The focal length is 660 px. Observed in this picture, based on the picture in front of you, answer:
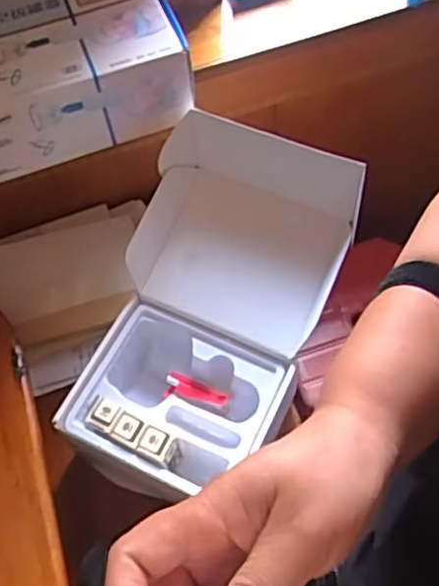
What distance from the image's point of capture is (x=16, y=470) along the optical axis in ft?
2.185

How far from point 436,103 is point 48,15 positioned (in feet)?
2.166

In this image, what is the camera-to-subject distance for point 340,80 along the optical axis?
3.131 feet

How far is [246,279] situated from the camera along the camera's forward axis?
2.518ft

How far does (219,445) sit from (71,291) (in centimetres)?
29.6

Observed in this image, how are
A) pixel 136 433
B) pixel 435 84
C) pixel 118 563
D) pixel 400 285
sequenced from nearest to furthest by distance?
pixel 118 563, pixel 400 285, pixel 136 433, pixel 435 84

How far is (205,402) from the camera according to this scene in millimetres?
761

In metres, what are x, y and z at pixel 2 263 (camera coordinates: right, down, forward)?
(-0.284, -0.040, 0.857)

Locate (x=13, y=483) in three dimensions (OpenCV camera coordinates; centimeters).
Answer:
(-20.1, 18.4, 65.9)

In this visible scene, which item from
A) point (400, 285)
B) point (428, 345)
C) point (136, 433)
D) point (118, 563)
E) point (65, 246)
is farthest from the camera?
point (65, 246)

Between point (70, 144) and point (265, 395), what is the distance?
35.1 centimetres

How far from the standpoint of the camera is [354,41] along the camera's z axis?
89.1 cm

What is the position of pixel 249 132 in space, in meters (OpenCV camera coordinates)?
(0.033, -0.178, 0.715)

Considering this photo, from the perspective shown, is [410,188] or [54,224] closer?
[54,224]

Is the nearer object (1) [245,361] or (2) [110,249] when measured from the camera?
(1) [245,361]

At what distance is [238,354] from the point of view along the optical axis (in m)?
0.747

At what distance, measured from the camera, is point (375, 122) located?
1070 millimetres

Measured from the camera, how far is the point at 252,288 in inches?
30.01

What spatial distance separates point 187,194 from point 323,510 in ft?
1.751

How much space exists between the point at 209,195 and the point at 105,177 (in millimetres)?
215

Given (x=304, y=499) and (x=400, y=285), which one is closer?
(x=304, y=499)

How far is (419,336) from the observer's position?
0.340 metres

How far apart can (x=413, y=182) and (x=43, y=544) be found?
88.9 centimetres
